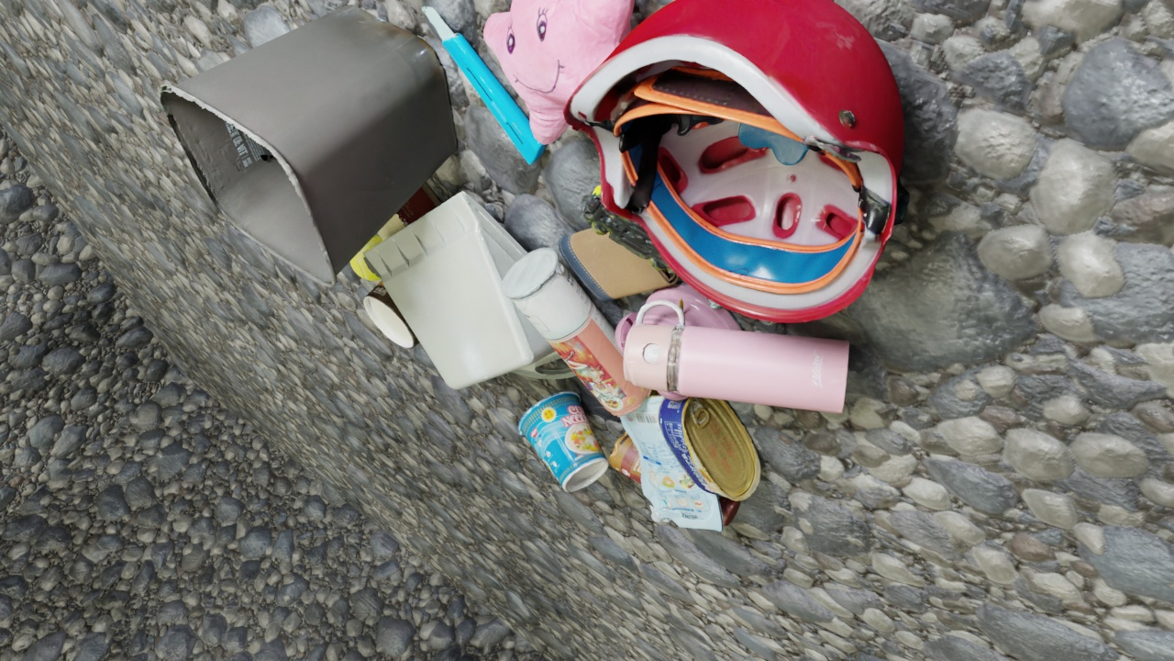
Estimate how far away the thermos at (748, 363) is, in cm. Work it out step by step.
Opposite edges: (625, 337), (845, 390)
Real span across the line of sight ≈ 20.7 cm
Span in the image = sqrt((845 - 625)^2 + (390 - 337)^2) = 226 px
Focal length ≈ 840 px
Depth = focal length * real span / span in the image = 840 * 20.7 / 226 = 76.9 cm
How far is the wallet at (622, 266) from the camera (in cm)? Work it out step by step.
Opposite edges: (561, 240), (653, 291)
Real span across the line of sight ≈ 10.9 cm
Span in the image = sqrt((653 - 561)^2 + (291 - 240)^2) = 105 px
Depth = focal length * real span / span in the image = 840 * 10.9 / 105 = 87.2 cm
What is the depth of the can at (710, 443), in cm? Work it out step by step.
Opposite edges: (667, 399), (738, 501)
Real span across the line of sight ≈ 14.2 cm
Span in the image = sqrt((738 - 667)^2 + (501 - 399)^2) = 124 px
Depth = focal length * real span / span in the image = 840 * 14.2 / 124 = 96.2 cm
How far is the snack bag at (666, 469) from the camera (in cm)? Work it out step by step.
Opposite edges: (649, 397), (699, 529)
Real span across the line of sight ≈ 17.3 cm
Span in the image = sqrt((699 - 649)^2 + (529 - 397)^2) = 141 px
Depth = focal length * real span / span in the image = 840 * 17.3 / 141 = 103.1 cm
